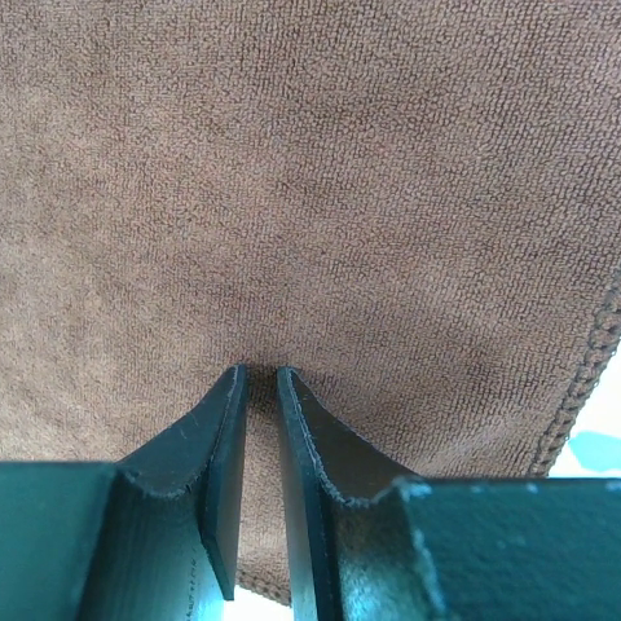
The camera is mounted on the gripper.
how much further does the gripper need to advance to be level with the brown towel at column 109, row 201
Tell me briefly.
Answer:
Approx. 3.5 centimeters.
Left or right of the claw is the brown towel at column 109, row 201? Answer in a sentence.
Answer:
It's left for the brown towel at column 109, row 201.
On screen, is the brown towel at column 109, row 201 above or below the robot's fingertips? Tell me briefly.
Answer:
The brown towel at column 109, row 201 appears above the robot's fingertips in the photo.
